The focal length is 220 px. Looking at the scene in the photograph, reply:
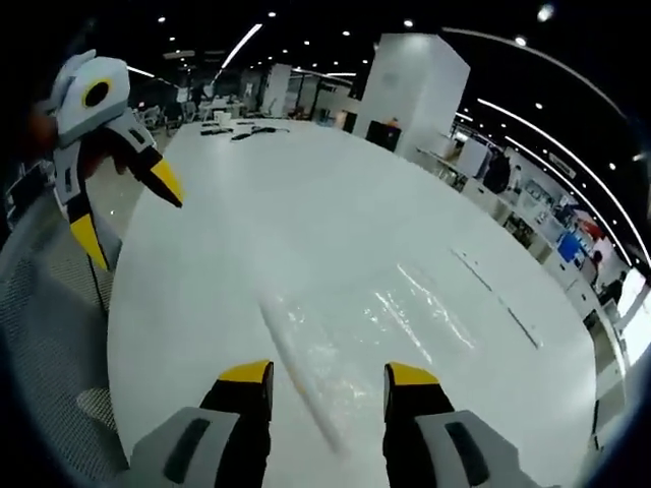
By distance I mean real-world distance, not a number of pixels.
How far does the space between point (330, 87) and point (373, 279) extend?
6.439m

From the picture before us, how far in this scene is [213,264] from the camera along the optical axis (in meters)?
0.232

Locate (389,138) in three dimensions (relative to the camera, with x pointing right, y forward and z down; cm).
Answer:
(80.2, 234.0, -155.7)

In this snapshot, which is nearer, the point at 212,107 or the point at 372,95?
the point at 372,95

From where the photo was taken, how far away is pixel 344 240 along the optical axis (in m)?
0.328

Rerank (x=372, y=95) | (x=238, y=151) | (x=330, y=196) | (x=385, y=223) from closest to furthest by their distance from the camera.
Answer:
(x=385, y=223) → (x=330, y=196) → (x=238, y=151) → (x=372, y=95)

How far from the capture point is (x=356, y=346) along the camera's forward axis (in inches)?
7.85

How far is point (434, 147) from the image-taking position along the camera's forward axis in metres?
2.545

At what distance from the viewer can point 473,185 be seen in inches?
87.16

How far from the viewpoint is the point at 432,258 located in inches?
13.87

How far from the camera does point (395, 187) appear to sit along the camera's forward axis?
1.978 feet

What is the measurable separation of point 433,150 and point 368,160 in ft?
8.381

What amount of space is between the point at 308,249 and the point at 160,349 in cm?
22.1

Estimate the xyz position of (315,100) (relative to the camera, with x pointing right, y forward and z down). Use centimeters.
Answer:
(-29.2, 482.6, -454.4)

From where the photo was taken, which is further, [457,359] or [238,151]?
[238,151]

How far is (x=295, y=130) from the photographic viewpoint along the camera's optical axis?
1.059 metres

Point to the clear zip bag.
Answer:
[352,324]

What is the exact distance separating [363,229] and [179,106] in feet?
17.684

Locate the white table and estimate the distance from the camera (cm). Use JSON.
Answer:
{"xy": [306, 194], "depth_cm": 41.8}
